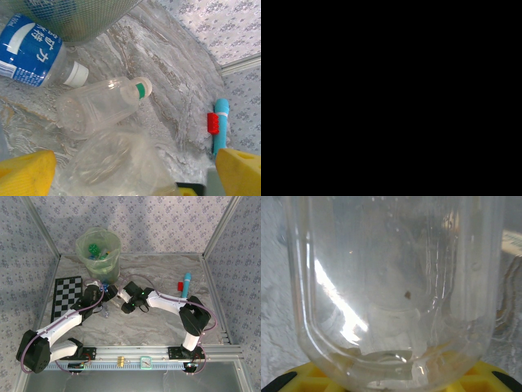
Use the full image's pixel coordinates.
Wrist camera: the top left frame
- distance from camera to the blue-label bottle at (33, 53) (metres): 0.147
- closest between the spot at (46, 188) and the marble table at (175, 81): spot at (46, 188)
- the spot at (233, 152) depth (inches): 3.2
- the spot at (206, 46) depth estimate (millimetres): 679
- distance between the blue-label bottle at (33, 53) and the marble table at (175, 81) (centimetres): 35.3
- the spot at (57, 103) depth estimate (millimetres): 211
